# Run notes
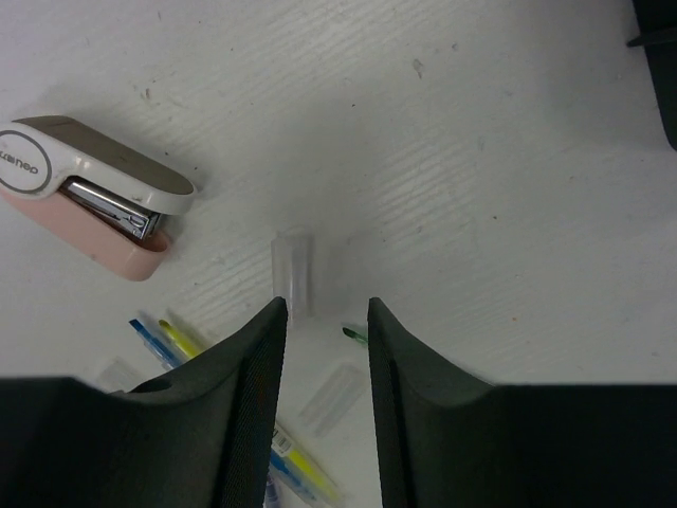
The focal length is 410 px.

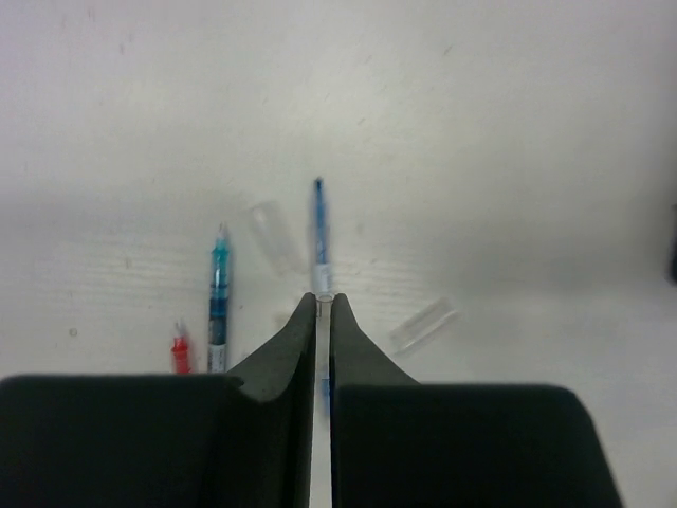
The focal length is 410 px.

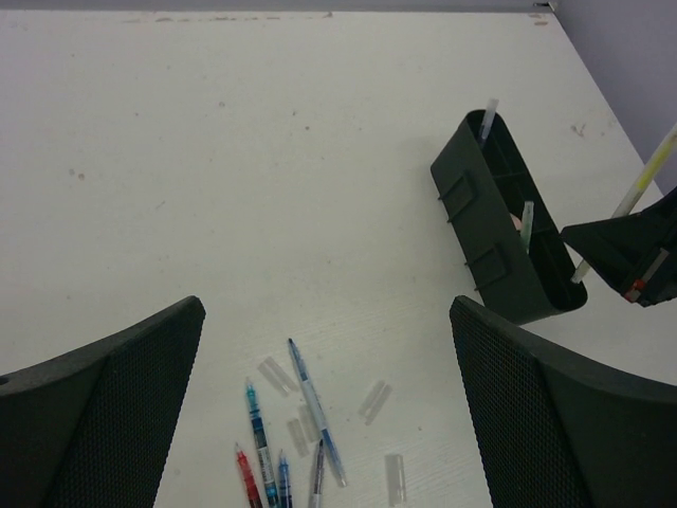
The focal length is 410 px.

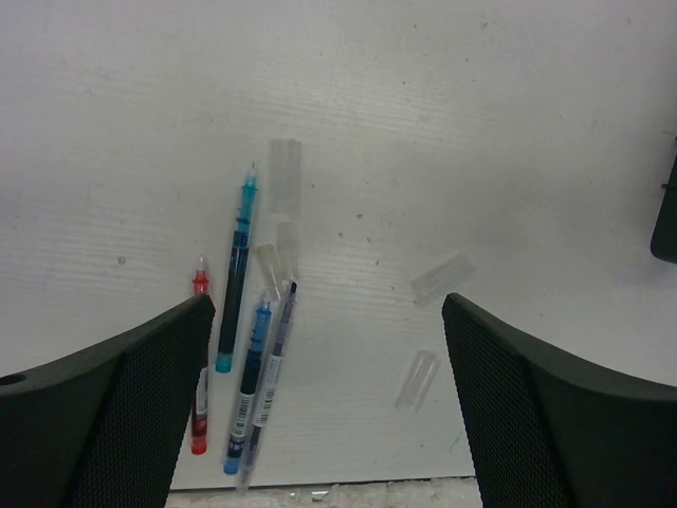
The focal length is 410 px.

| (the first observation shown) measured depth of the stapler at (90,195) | 0.146 meters |
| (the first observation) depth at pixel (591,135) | 0.161 meters |
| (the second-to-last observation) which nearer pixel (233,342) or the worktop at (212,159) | pixel (233,342) |
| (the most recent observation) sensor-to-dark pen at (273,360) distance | 0.251 meters |
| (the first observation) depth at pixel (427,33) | 0.147 meters |
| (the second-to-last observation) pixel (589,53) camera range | 0.752 meters |
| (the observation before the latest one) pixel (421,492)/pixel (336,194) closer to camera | pixel (421,492) |
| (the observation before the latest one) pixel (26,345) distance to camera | 0.363 meters |
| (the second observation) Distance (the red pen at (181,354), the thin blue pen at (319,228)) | 0.101 meters |
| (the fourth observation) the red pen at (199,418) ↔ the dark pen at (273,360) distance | 0.056 meters |
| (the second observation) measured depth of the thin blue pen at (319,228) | 0.223 meters |
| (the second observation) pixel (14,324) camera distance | 0.208 meters |
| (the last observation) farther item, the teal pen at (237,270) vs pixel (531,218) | pixel (531,218) |
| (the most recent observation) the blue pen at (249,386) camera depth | 0.249 meters |
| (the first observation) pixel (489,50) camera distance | 0.149 meters |
